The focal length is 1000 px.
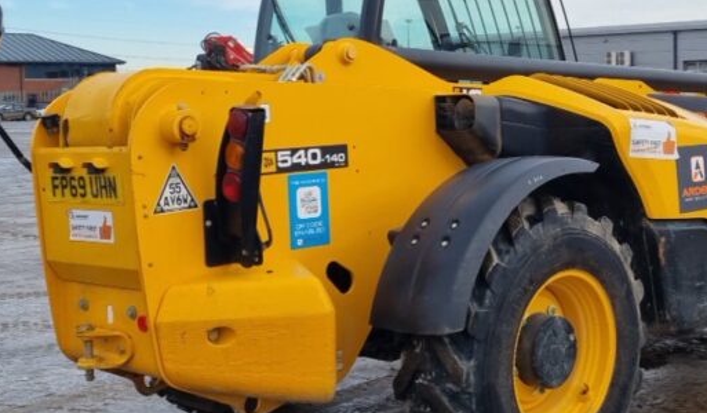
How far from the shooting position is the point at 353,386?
5.33m

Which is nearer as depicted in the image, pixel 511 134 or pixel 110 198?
pixel 110 198

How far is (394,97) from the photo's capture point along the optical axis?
3.70 m

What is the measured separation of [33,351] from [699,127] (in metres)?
4.19

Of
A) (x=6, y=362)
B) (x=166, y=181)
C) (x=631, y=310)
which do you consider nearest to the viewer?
(x=166, y=181)

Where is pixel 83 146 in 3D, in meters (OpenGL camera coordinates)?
(-0.89, 0.20, -3.39)

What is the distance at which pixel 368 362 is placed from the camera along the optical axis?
576cm

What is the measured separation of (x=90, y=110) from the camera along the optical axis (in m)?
3.33

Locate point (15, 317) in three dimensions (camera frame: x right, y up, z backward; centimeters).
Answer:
(-238, -78, -735)

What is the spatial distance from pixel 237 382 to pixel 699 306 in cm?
218

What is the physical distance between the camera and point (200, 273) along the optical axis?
321 centimetres

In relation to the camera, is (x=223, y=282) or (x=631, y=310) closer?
(x=223, y=282)

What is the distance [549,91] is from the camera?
4.11 metres

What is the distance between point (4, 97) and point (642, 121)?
2786 inches

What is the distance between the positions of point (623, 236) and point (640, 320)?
417 mm

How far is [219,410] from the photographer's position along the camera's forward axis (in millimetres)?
4411

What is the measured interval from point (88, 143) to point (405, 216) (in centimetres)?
116

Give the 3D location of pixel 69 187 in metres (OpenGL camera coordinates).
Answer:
(-0.93, 0.06, -3.39)

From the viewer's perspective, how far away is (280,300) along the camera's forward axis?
3.21 m

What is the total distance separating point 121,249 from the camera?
10.5 feet

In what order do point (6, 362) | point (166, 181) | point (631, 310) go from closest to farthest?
point (166, 181), point (631, 310), point (6, 362)

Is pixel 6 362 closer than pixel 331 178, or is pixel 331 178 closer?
pixel 331 178

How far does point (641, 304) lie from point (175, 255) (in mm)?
2109
